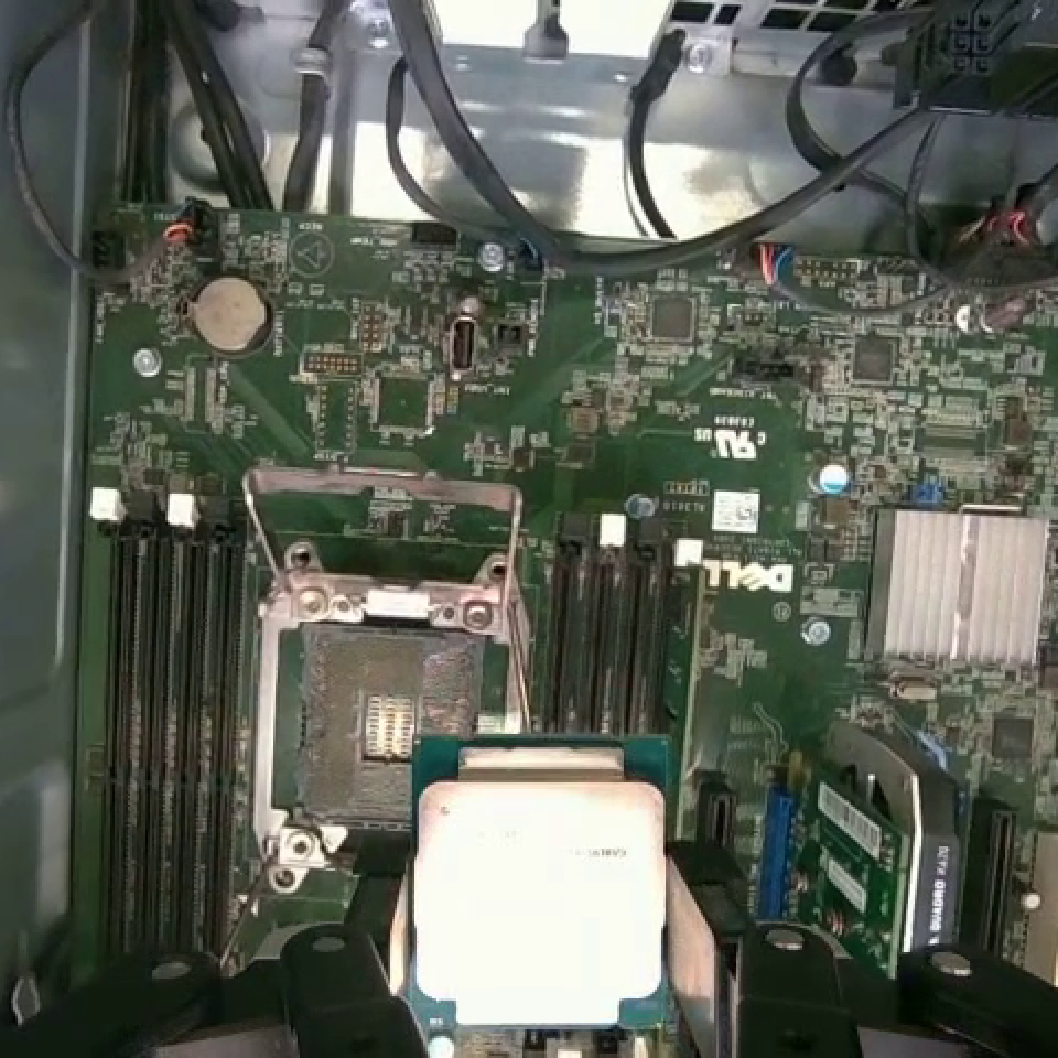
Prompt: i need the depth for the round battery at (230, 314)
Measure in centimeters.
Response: About 24.0cm.

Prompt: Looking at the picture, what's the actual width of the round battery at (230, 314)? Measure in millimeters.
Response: Approximately 21mm.

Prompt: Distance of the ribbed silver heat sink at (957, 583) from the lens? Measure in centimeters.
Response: That's 24.2cm.

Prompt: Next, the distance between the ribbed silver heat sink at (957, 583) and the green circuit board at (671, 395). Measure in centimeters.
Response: Best guess: 9.5cm.

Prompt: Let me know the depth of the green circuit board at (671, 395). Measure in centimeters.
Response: Roughly 24.9cm from the viewpoint.

